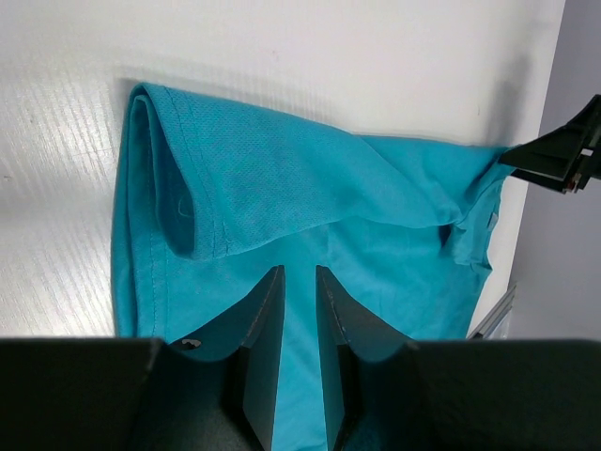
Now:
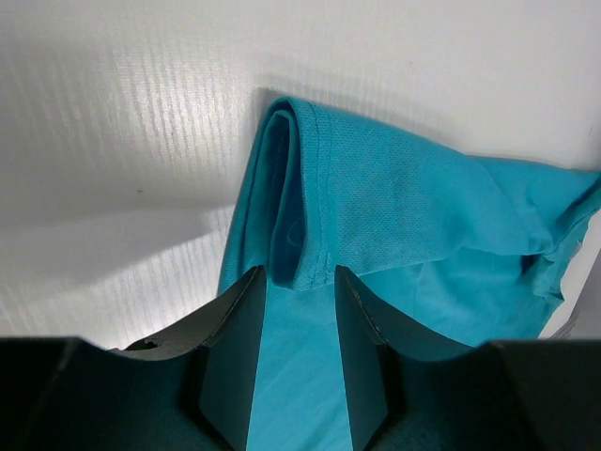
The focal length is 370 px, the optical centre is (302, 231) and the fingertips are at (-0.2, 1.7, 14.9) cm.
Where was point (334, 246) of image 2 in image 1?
[228, 217]
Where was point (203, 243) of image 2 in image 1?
[86, 226]
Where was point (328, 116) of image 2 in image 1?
[185, 97]
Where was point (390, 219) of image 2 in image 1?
[276, 186]
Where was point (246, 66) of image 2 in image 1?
[100, 57]
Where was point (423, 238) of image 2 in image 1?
[312, 200]
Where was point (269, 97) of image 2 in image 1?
[130, 85]
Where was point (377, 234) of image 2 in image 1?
[267, 201]
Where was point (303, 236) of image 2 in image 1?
[192, 207]
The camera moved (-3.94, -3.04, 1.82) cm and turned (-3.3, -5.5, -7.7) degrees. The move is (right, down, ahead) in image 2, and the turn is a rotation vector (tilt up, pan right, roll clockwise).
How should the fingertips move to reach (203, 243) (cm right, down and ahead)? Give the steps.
Same point in image 1: (86, 226)
Lens distortion: small
With the camera's turn undone = (86, 226) rotated by (3.3, 5.5, 7.7) degrees = (134, 180)
Parallax in x = 134 − 203 = -69 px
Pixels from centre = 134 − 302 = -168 px
Depth = (focal length × move right − pixels from centre × move ahead) / parallax = (370 × (-3.94) − (-168) × 1.82) / (-69) = (-1457.8 − (-305.76)) / (-69) = -1152.04 / (-69) = 16.7 cm
Right of the camera = (x − centre x) × depth / focal length = (203 − 302) × 16.7 / 370 = -4.5 cm
Down from the camera = (y − centre y) × depth / focal length = (243 − 231) × 16.7 / 370 = 0.5 cm
From the fingertips = (right, down, depth) − fingertips = (-4.5, 0.5, 16.7) − (-0.2, 1.7, 14.9) = (-4.3, -1.2, 1.8) cm
Between the fingers? no
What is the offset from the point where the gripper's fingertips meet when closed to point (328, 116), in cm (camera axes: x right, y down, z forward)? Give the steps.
Same point in image 1: (185, 97)
Lens distortion: small
With the camera's turn undone = (185, 97) rotated by (3.3, 5.5, 7.7) degrees = (241, 64)
Parallax in x = 241 − 328 = -87 px
Pixels from centre = 241 − 302 = -61 px
Depth = (focal length × move right − pixels from centre × move ahead) / parallax = (370 × (-3.94) − (-61) × 1.82) / (-87) = (-1457.8 − (-111.02)) / (-87) = -1346.78 / (-87) = 15.5 cm
Right of the camera = (x − centre x) × depth / focal length = (328 − 302) × 15.5 / 370 = 1.1 cm
Down from the camera = (y − centre y) × depth / focal length = (116 − 231) × 15.5 / 370 = -4.8 cm
From the fingertips = (right, down, depth) − fingertips = (1.1, -4.8, 15.5) − (-0.2, 1.7, 14.9) = (1.3, -6.5, 0.6) cm
Between the fingers? no
